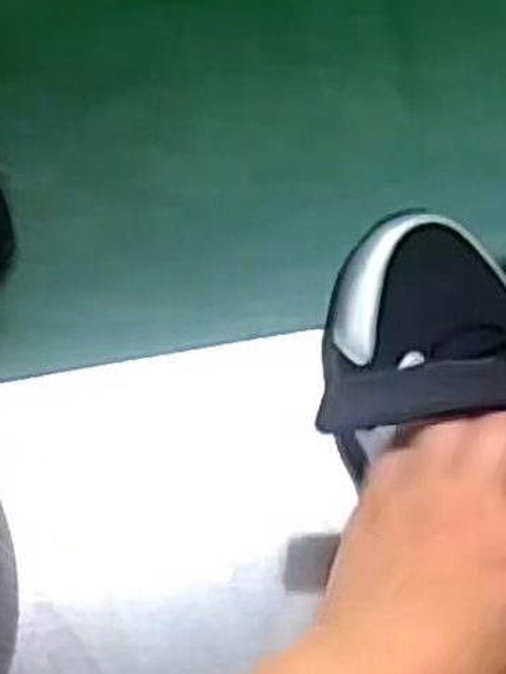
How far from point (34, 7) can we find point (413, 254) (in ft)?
0.809

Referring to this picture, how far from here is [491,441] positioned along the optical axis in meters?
0.339

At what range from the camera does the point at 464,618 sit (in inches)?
12.30

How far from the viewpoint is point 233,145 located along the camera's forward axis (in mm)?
523

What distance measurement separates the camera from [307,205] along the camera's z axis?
0.509 metres

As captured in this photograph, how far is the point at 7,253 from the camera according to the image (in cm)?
50.4

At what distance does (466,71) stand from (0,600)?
34.7 centimetres

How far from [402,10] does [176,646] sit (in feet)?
1.123

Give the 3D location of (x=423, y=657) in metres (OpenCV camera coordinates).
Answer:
(0.053, 0.099, 0.308)

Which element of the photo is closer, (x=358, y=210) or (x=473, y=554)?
(x=473, y=554)

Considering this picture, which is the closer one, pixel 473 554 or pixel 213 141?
pixel 473 554

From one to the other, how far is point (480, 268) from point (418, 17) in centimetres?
17.5

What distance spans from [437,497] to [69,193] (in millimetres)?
264

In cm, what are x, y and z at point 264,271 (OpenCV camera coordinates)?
(0.5, -3.0, 49.6)

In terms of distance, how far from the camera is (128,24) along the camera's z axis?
54.6 centimetres

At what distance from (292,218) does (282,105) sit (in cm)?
6.3

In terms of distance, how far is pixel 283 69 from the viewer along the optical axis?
0.539m

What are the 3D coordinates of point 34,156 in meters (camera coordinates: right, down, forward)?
(-0.109, -0.088, 0.518)

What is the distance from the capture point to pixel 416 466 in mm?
344

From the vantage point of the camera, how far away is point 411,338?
427 mm

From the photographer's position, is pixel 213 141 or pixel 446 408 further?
pixel 213 141
